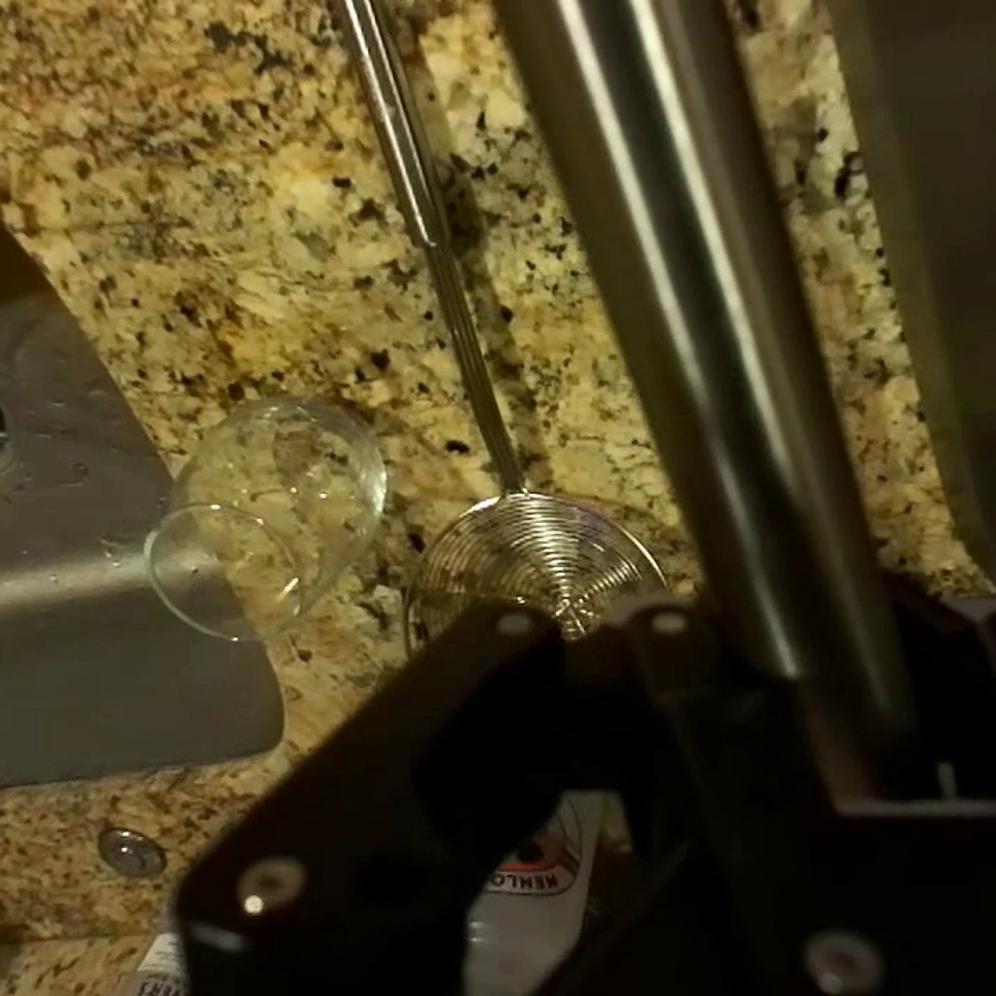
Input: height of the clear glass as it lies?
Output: 0.056 m
